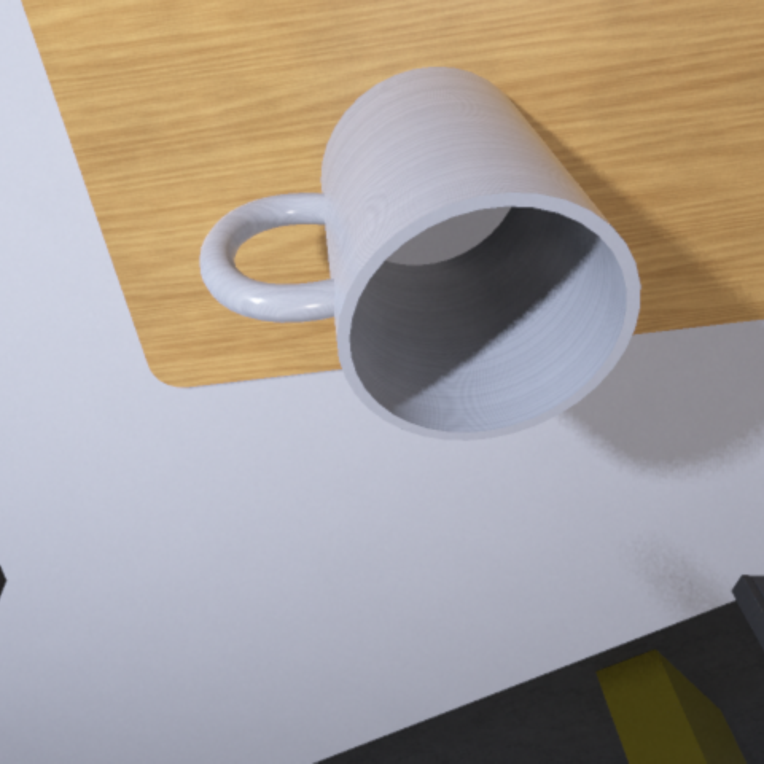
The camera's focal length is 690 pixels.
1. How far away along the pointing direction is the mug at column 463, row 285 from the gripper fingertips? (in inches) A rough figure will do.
around 6 in
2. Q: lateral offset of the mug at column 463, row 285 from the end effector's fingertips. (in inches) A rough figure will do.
2 in right
